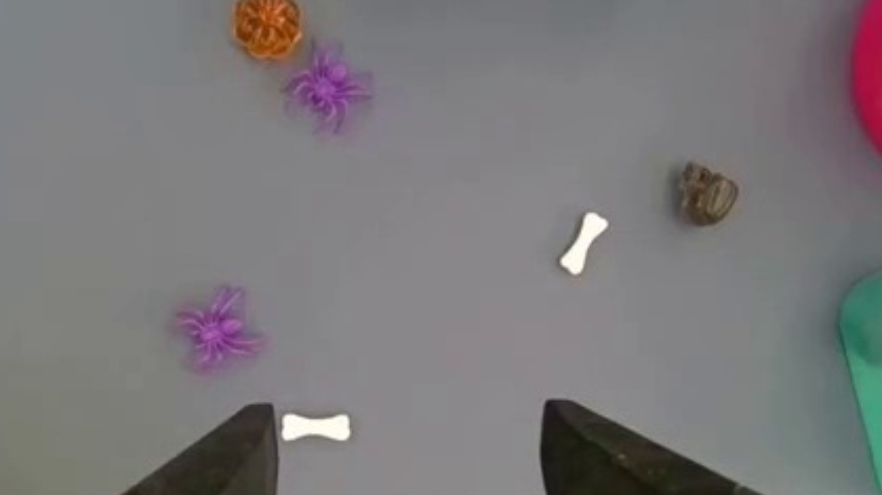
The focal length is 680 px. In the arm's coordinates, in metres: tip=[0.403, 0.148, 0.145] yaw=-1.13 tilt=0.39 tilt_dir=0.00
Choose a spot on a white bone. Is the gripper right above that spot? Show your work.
White bone: pixel (318, 430)
Spot straight below the gripper: (304, 374)
Offset right in the image ≈ 0.006 m
Offset up in the image ≈ -0.020 m
Image right, in the arm's axes = (cos(yaw), sin(yaw)) = (cos(-1.13), sin(-1.13)) = (0.427, -0.904)
Image up, in the arm's axes = (-sin(yaw), cos(yaw)) = (0.904, 0.427)
Move = offset right × image right + offset up × image up = 0.006 × (0.427, -0.904) + (-0.020) × (0.904, 0.427) = (-0.016, -0.014) m
Target = tip + move = (0.403, 0.148) + (-0.016, -0.014) = (0.387, 0.134) m
Distance to move = √((-0.016)² + (-0.014)²) = 0.021 m
Lined up (within 0.02 m)? 0.021 ≥ 0.02, so no
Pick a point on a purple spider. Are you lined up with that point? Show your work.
Purple spider: pixel (215, 327)
Spot straight below the gripper: (304, 374)
Offset right in the image ≈ -0.032 m
Offset up in the image ≈ 0.017 m
Image right, in the arm's axes = (cos(yaw), sin(yaw)) = (cos(-1.13), sin(-1.13)) = (0.427, -0.904)
Image up, in the arm's axes = (-sin(yaw), cos(yaw)) = (0.904, 0.427)
Move = offset right × image right + offset up × image up = -0.032 × (0.427, -0.904) + 0.017 × (0.904, 0.427) = (0.002, 0.036) m
Target = tip + move = (0.403, 0.148) + (0.002, 0.036) = (0.405, 0.184) m
Distance to move = √(0.002² + 0.036²) = 0.036 m
Lined up (within 0.02 m)? 0.036 ≥ 0.02, so no
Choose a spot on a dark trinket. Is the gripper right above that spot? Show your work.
Dark trinket: pixel (704, 194)
Spot straight below the gripper: (304, 374)
Offset right in the image ≈ 0.157 m
Offset up in the image ≈ 0.071 m
Image right, in the arm's axes = (cos(yaw), sin(yaw)) = (cos(-1.13), sin(-1.13)) = (0.427, -0.904)
Image up, in the arm's axes = (-sin(yaw), cos(yaw)) = (0.904, 0.427)
Move = offset right × image right + offset up × image up = 0.157 × (0.427, -0.904) + 0.071 × (0.904, 0.427) = (0.131, -0.112) m
Target = tip + move = (0.403, 0.148) + (0.131, -0.112) = (0.534, 0.036) m
Distance to move = √(0.131² + (-0.112)²) = 0.172 m
Lined up (within 0.02 m)? 0.172 ≥ 0.02, so no
